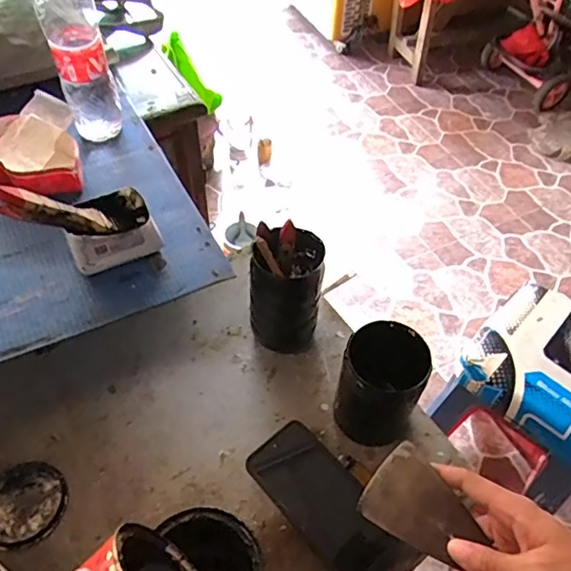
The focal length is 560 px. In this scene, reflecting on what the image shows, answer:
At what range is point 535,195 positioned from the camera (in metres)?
2.144

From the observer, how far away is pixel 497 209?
2.097 m

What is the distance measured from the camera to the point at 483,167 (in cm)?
225.2

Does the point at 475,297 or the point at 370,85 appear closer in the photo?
the point at 475,297

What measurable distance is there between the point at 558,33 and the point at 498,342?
1753mm

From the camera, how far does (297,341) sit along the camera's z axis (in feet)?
2.271

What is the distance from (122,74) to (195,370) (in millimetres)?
467

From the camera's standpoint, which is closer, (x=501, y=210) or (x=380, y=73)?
(x=501, y=210)

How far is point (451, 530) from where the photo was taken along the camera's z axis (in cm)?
41.3

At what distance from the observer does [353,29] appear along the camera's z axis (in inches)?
102.42

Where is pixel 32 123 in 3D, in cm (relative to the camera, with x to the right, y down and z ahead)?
(-31.0, -19.9, 68.5)

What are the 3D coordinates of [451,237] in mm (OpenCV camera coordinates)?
(596, -173, 2009)

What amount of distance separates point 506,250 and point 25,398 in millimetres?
1736

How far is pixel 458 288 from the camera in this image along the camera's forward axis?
1.859 meters

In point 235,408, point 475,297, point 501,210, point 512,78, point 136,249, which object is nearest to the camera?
point 136,249

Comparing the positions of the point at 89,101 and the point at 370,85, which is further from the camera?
the point at 370,85

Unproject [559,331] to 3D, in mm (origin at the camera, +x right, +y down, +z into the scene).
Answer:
(534, 89, 1089)

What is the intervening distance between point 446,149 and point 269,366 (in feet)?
6.080

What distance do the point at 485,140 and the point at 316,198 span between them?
0.791 metres

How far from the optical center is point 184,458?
0.623 meters

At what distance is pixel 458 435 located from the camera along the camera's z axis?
1.521 m

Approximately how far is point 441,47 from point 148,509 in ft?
8.049

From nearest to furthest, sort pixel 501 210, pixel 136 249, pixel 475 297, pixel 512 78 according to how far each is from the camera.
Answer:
pixel 136 249 → pixel 475 297 → pixel 501 210 → pixel 512 78
